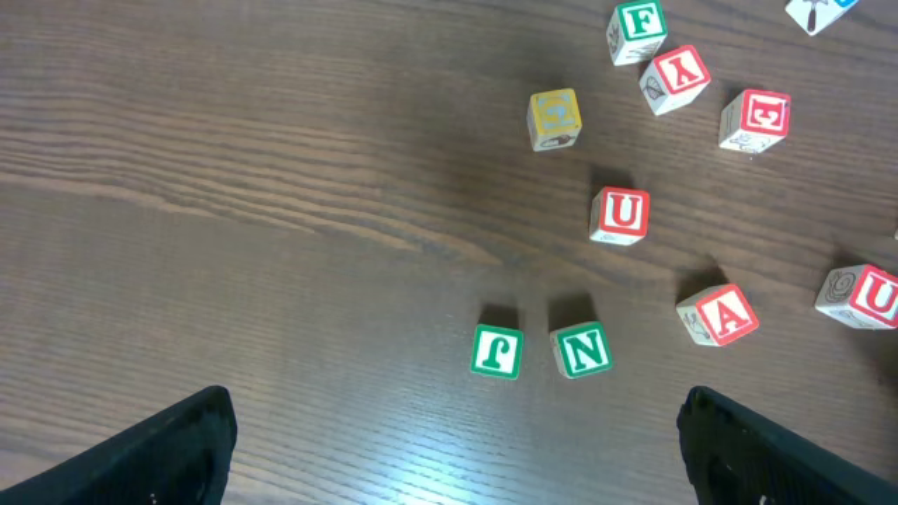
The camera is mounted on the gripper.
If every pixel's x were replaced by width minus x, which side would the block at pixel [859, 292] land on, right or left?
left
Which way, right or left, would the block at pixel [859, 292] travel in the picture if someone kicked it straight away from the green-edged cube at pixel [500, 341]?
right
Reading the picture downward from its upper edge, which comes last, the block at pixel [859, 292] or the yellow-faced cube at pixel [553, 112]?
the block
